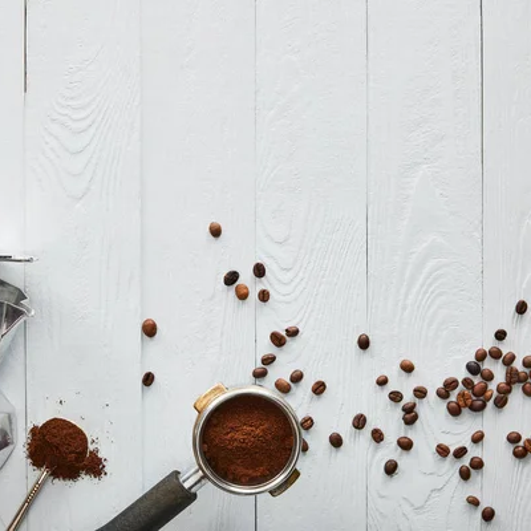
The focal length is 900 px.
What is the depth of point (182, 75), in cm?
60.4
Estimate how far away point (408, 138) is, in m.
0.61
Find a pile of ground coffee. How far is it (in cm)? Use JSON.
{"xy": [247, 441], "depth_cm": 54.2}
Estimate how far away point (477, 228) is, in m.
0.61
